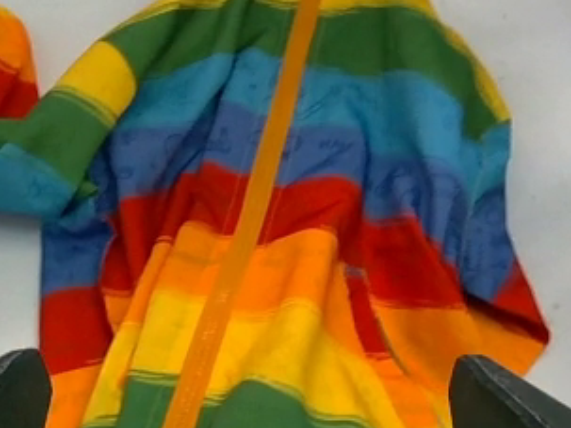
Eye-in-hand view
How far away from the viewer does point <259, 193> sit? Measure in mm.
about 506 millimeters
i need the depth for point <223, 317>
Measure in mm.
about 438 millimeters
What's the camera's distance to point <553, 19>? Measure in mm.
about 739 millimeters
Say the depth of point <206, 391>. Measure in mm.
about 406 millimeters
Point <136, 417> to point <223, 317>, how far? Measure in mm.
about 80 millimeters
